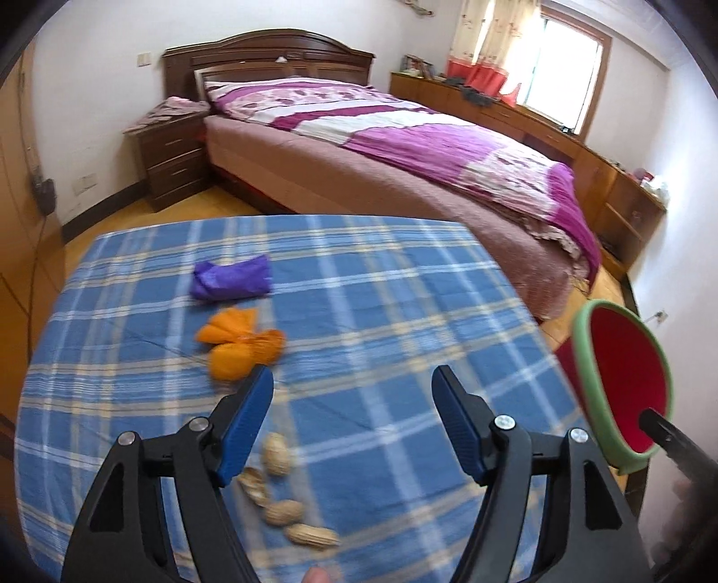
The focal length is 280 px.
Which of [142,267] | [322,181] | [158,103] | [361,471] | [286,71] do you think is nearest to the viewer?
[361,471]

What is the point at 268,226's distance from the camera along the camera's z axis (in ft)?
1.042

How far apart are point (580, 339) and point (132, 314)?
0.464 m

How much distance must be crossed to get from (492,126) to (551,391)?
3.015 m

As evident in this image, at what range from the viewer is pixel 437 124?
136.0 cm

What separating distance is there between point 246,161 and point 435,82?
101.39 inches

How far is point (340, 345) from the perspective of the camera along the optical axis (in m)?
0.220

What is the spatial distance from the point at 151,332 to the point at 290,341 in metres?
0.129

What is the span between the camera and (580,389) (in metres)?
0.204

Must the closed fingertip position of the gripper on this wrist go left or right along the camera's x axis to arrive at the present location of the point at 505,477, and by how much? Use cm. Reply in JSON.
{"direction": "right", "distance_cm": 3.7}

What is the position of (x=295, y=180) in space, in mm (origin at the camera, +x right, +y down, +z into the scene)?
(-236, -450, 985)

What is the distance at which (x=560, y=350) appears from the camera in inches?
11.55

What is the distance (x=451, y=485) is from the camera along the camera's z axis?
149mm

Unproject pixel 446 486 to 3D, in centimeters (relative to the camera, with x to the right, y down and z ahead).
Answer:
(6.2, 13.0, 14.9)

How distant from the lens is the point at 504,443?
0.203 ft

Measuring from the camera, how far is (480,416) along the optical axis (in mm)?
75

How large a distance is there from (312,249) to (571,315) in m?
1.462

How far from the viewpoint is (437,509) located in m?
0.137

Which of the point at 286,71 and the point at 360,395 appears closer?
the point at 360,395

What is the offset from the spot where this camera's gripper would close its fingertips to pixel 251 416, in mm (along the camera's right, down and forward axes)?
(-36, 7, -46)

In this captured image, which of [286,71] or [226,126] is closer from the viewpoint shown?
[226,126]

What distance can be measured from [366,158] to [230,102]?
1.076 m

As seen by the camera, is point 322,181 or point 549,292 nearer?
point 549,292

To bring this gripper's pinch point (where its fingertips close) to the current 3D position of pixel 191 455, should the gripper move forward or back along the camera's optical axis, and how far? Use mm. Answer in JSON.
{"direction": "back", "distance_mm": 75}

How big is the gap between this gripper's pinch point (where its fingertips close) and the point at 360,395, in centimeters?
7.3

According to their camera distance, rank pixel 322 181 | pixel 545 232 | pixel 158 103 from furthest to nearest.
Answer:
pixel 158 103, pixel 322 181, pixel 545 232

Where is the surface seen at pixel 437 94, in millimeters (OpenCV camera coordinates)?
(917, -2266, 2380)
